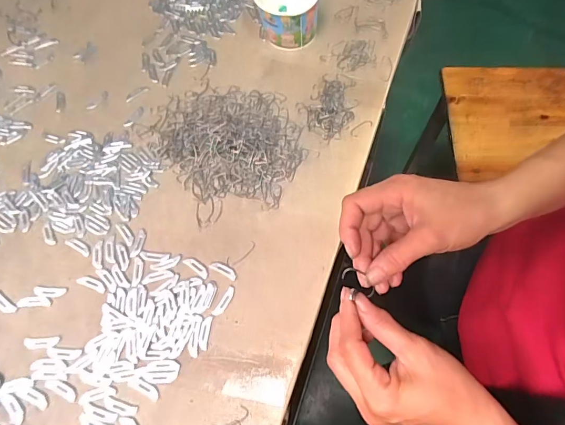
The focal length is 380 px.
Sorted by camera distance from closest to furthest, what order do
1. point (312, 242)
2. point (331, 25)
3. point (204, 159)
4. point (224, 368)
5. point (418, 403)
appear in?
1. point (418, 403)
2. point (224, 368)
3. point (312, 242)
4. point (204, 159)
5. point (331, 25)

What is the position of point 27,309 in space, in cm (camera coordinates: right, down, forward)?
(-28.3, 10.8, 47.6)

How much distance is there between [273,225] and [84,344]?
241mm

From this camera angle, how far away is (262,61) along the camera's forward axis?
0.578 metres

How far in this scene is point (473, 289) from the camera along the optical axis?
0.360 m

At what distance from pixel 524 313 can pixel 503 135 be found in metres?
0.484

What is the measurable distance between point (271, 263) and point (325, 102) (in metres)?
0.238

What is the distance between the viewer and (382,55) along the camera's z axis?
562mm

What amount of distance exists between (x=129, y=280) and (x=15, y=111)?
31.1 centimetres

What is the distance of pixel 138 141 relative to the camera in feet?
1.792

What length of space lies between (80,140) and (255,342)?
361 mm

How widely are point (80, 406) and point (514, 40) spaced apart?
205.5cm

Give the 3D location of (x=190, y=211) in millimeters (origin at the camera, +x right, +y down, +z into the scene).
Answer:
(-113, -2, 502)

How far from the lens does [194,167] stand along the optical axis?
20.52 inches

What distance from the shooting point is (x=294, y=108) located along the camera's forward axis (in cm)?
54.3

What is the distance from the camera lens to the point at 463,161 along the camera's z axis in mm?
663

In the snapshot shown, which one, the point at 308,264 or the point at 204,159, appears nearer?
the point at 308,264

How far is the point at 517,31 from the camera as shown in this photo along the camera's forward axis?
5.412 ft

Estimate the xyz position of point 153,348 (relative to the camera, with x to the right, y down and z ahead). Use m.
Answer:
(-0.137, 0.147, 0.443)

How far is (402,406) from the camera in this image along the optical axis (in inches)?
9.83

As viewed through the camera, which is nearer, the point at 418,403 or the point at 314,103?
the point at 418,403

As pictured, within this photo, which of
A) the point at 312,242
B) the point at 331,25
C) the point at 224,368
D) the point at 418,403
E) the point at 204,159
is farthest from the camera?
the point at 331,25

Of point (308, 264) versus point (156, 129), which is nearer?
point (308, 264)
